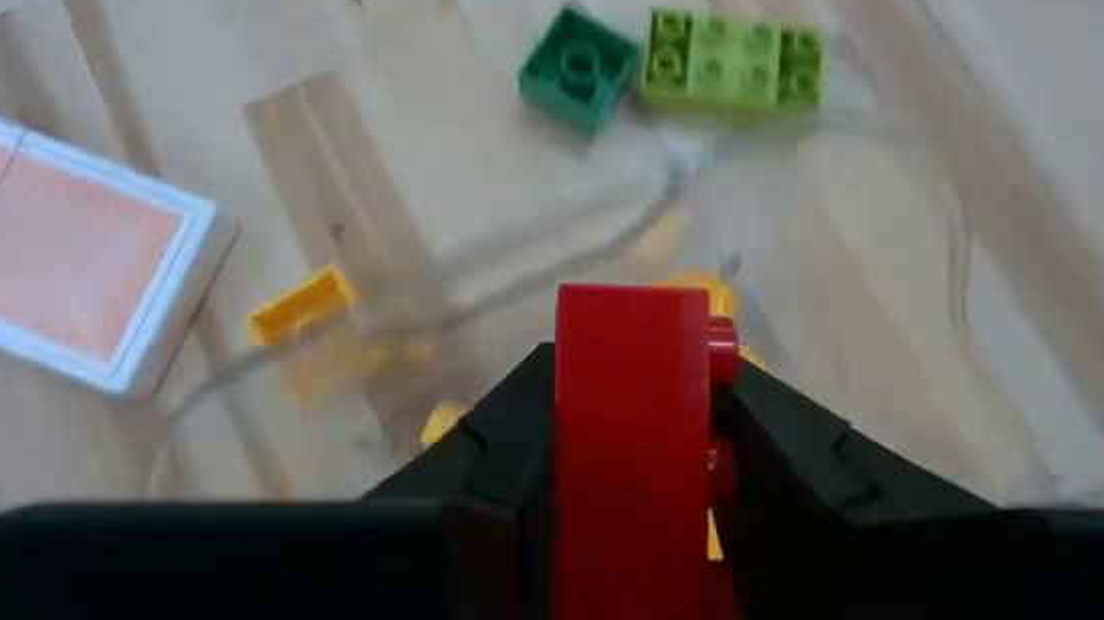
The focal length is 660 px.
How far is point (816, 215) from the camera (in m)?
0.241
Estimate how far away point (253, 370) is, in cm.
22.3
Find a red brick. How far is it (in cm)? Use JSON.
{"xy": [632, 423], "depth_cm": 8.1}
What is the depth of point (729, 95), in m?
0.227
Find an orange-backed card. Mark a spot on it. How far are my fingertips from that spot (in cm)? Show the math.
Where the fingertips would meet: pixel (634, 370), depth ≈ 10.9 cm
Orange-backed card: pixel (65, 251), depth ≈ 21.1 cm
Ahead = object depth - fingertip depth = 21.1 - 10.9 = 10.2 cm
Right of the fingertips ≈ -17.5 cm
Down from the fingertips ≈ -2.1 cm
Total distance = √(ahead² + right² + down²) = √(10.2² + (-17.5)² + (-2.1)²) = 20.4 cm
